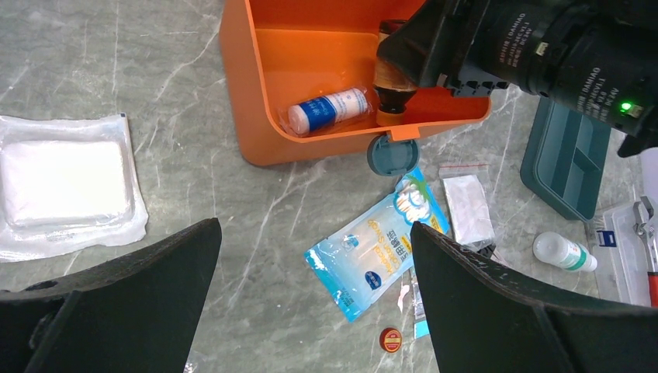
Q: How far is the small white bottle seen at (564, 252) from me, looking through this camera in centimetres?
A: Roughly 46.6 cm from the viewpoint.
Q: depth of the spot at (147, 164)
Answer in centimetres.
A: I'd estimate 29.7 cm.
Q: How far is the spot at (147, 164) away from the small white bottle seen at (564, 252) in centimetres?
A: Roughly 53.3 cm.
